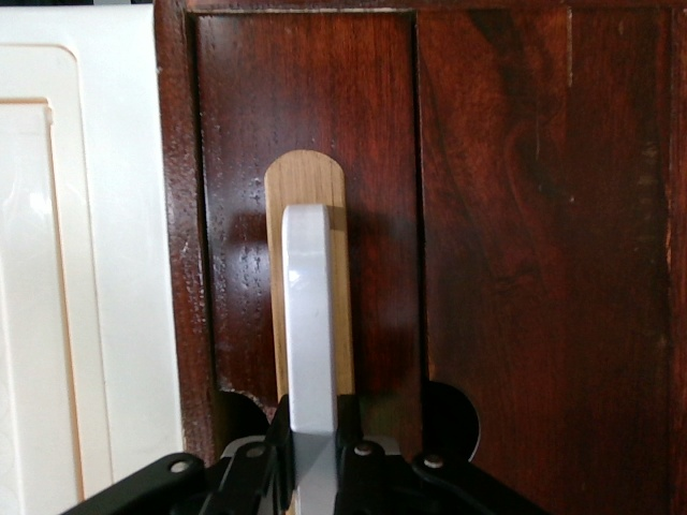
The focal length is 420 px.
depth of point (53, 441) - 0.160 m
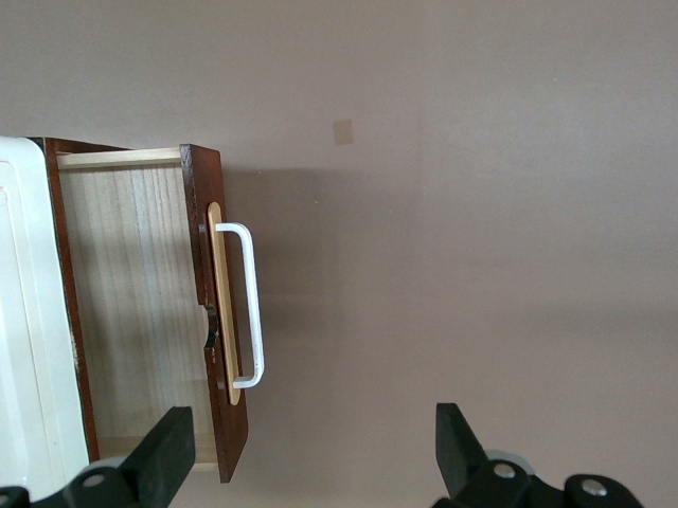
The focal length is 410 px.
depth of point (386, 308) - 0.549 m
